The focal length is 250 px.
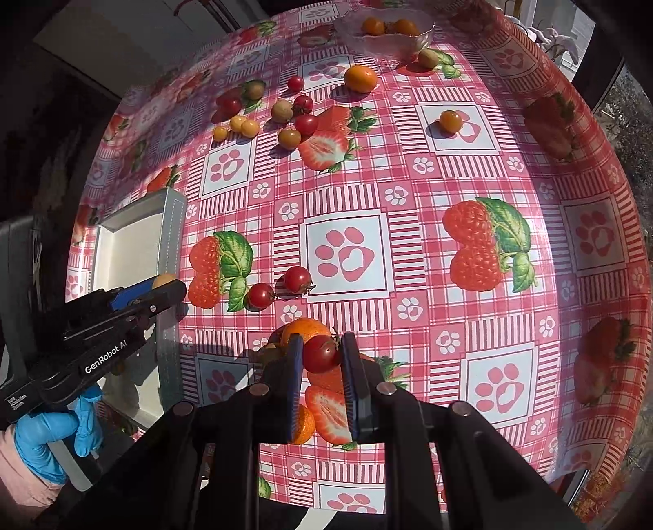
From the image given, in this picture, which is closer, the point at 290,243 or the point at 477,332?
the point at 477,332

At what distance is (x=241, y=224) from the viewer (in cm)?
24.0

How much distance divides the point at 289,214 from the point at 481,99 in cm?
25.5

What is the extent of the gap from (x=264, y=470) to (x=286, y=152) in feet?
1.097

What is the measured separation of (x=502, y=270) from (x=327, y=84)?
275mm

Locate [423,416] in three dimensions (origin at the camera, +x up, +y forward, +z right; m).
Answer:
(-0.044, 0.066, 0.033)

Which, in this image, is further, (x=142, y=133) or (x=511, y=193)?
(x=142, y=133)

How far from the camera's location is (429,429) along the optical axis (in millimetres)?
62

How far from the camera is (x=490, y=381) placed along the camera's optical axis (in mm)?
158

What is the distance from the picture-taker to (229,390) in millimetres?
222

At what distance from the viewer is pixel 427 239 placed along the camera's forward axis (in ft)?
0.621

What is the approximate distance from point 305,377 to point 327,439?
0.062 meters

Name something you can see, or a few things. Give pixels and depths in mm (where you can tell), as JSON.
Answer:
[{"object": "orange fruit", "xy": [360, 79], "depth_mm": 198}, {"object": "glass bowl", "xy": [383, 38]}, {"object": "small brown fruit", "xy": [269, 353]}, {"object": "red cherry tomato", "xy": [322, 353], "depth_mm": 111}]

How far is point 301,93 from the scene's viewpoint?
0.808ft

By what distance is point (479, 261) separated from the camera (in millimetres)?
175

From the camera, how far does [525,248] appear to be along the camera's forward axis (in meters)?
0.162

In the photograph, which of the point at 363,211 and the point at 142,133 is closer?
the point at 363,211

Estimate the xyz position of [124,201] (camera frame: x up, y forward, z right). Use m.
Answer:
(0.135, 0.327, -0.344)
